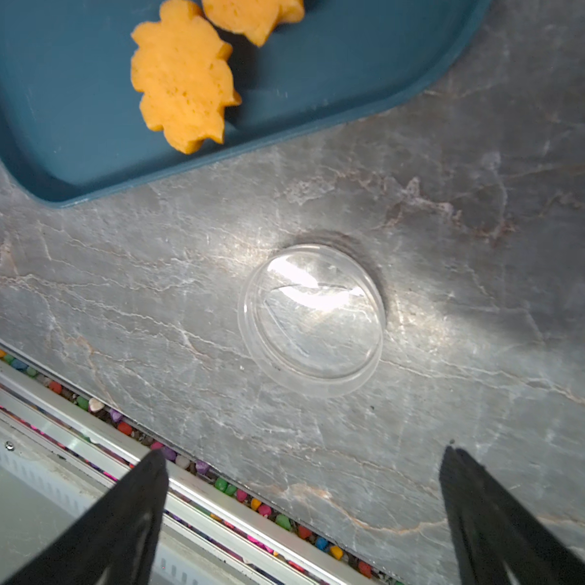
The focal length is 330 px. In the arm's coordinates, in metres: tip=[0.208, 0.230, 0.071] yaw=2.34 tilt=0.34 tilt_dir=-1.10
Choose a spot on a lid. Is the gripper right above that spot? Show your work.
Lid: at (312, 313)
Going straight down, the gripper lands at: (349, 353)
Gap right in the picture ≈ -0.018 m
Gap up in the picture ≈ 0.016 m
Picture right, in the arm's axes = (cos(yaw), sin(yaw)) = (cos(2.34), sin(2.34)) = (-0.696, 0.718)
Picture up, in the arm's axes = (-sin(yaw), cos(yaw)) = (-0.718, -0.696)
Move = gap right × picture right + gap up × picture up = -0.018 × (-0.696, 0.718) + 0.016 × (-0.718, -0.696) = (0.001, -0.024) m
Target = tip + move = (0.208, 0.230) + (0.001, -0.024) = (0.209, 0.206) m
Distance to move = √(0.001² + (-0.024)²) = 0.024 m
Lined up (within 0.02 m)? 0.024 ≥ 0.02, so no
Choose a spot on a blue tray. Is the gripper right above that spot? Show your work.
Blue tray: at (43, 57)
Going straight down, the gripper lands at: (349, 353)
Gap right in the picture ≈ -0.144 m
Gap up in the picture ≈ 0.117 m
Picture right, in the arm's axes = (cos(yaw), sin(yaw)) = (cos(2.34), sin(2.34)) = (-0.696, 0.718)
Picture up, in the arm's axes = (-sin(yaw), cos(yaw)) = (-0.718, -0.696)
Move = gap right × picture right + gap up × picture up = -0.144 × (-0.696, 0.718) + 0.117 × (-0.718, -0.696) = (0.016, -0.185) m
Target = tip + move = (0.208, 0.230) + (0.016, -0.185) = (0.224, 0.045) m
Distance to move = √(0.016² + (-0.185)²) = 0.186 m
Lined up (within 0.02 m)? 0.186 ≥ 0.02, so no
